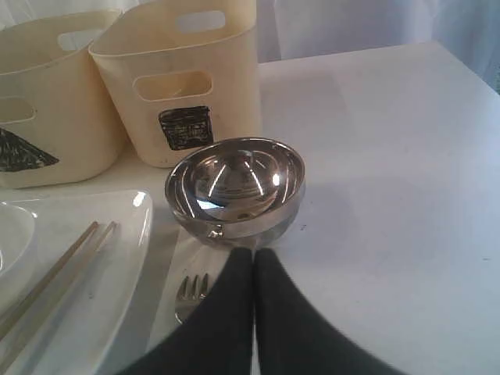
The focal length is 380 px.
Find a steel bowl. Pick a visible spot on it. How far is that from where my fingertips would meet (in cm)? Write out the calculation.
Where the fingertips would meet: pixel (254, 278), depth ≈ 12.0 cm
Steel bowl: pixel (235, 187), depth ≈ 36.9 cm
Forward = object depth - fingertip depth = 36.9 - 12.0 = 24.9 cm
Right of the fingertips ≈ -1.5 cm
Down from the fingertips ≈ -1.7 cm
Total distance = √(forward² + right² + down²) = √(24.9² + (-1.5)² + (-1.7)²) = 25.0 cm
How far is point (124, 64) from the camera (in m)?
0.372
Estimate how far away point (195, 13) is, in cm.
57.1
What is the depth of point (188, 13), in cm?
56.8
